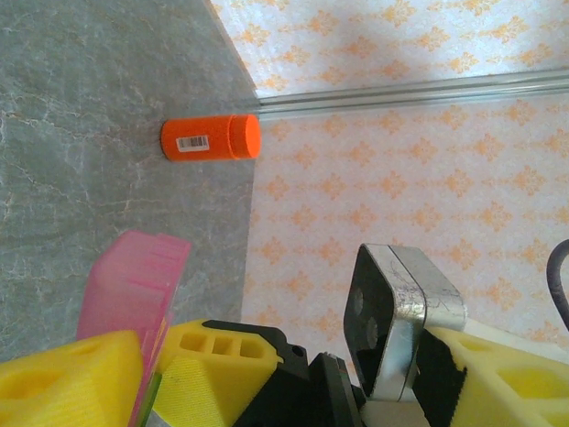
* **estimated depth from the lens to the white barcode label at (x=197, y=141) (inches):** 16
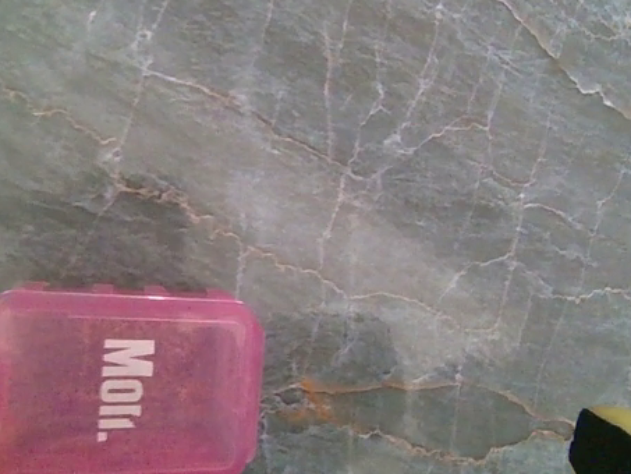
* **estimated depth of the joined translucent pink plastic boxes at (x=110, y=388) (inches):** 3
